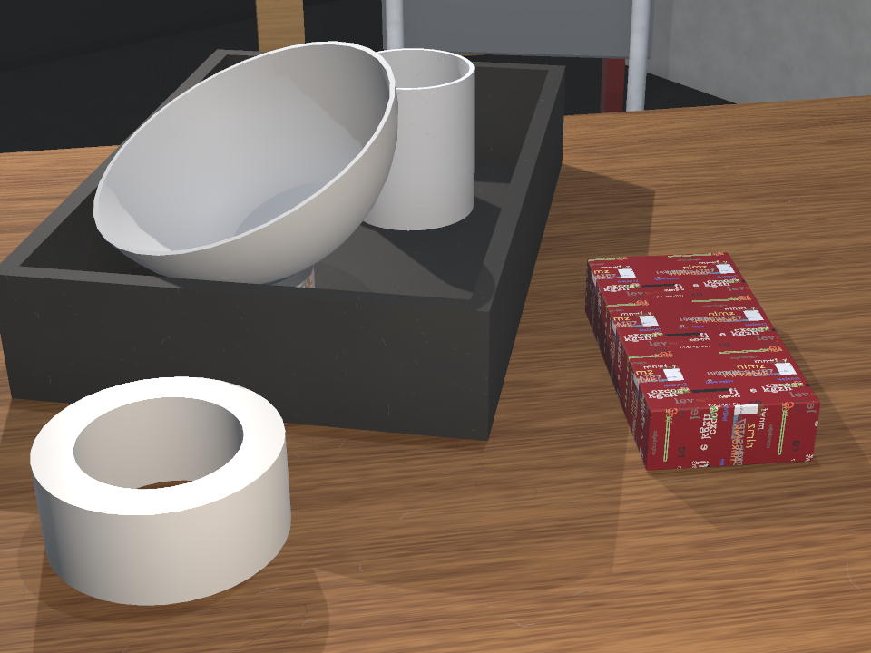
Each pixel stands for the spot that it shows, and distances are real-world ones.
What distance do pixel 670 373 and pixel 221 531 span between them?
0.244 m

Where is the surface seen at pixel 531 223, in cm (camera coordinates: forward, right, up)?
(86.5, 5.8, 6.2)

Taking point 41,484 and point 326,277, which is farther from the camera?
point 326,277

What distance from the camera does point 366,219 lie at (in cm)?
96.1

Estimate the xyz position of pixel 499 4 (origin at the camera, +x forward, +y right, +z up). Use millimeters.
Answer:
(2202, 98, 495)

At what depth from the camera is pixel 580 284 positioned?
886mm

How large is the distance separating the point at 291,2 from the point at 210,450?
6.458 ft

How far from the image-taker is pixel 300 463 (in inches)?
28.15

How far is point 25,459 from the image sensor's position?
2.364 feet

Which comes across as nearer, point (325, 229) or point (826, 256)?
point (325, 229)

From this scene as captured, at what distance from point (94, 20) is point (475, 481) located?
3668 mm

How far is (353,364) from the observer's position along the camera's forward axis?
2.375 feet

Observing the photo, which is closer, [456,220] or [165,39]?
[456,220]

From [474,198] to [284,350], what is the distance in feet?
1.006

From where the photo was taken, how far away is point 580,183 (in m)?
1.026

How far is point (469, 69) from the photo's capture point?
3.078ft

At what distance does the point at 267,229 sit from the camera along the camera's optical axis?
71.8 cm
